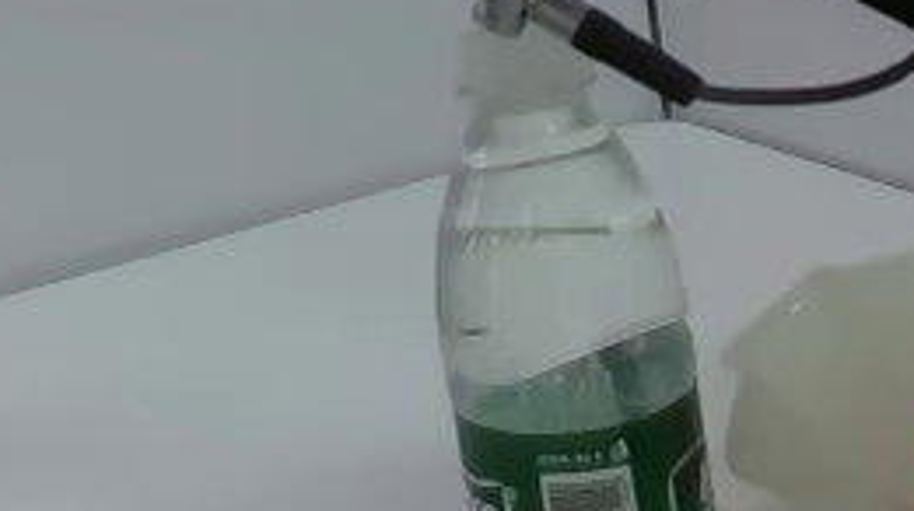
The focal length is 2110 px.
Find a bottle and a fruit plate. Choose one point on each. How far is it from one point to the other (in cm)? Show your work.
Bottle: pixel (565, 330), depth ≈ 49.3 cm
Fruit plate: pixel (859, 365), depth ≈ 60.7 cm
Offset in the image plane ≈ 10.3 cm
Depth offset = 60.7 − 49.3 = 11.4 cm
Straight-line distance = √(offset in the image plane² + depth offset²) = √(10.3² + 11.4²) = 15.4 cm
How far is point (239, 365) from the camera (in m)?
0.81
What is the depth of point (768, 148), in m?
0.96
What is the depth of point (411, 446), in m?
0.71
